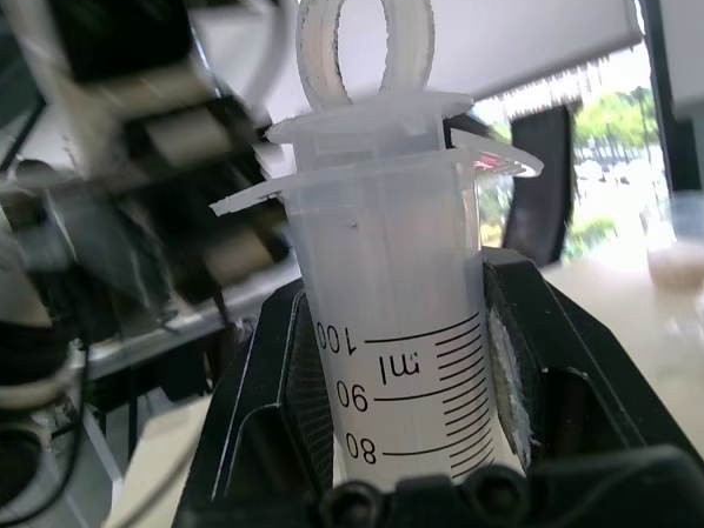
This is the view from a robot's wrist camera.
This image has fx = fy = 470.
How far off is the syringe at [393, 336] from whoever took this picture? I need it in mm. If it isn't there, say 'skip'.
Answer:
75 mm
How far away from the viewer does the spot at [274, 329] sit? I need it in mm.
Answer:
77 mm
